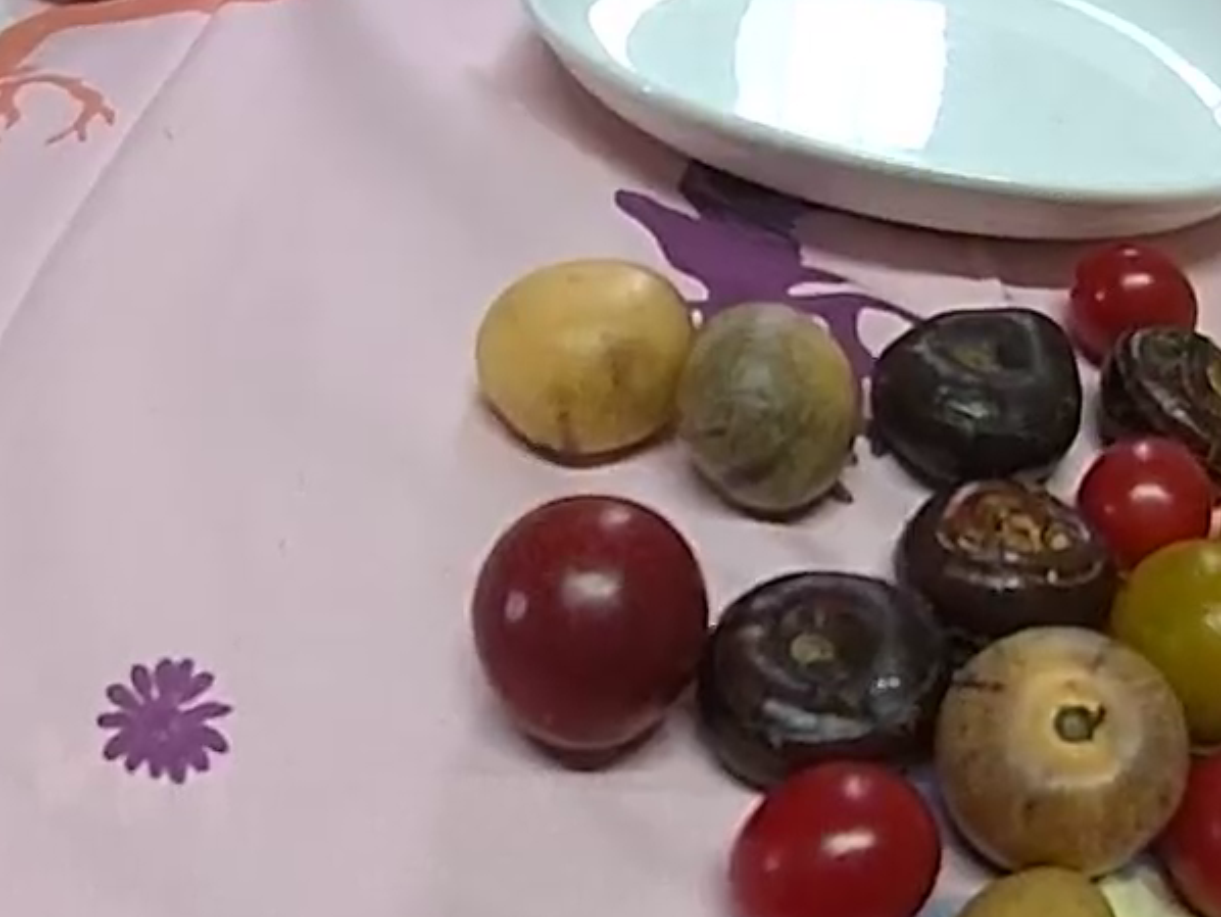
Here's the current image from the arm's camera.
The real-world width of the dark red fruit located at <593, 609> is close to 38 mm.
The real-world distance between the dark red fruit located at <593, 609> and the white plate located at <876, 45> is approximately 278 mm.
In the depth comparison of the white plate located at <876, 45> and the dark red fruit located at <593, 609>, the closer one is the dark red fruit.
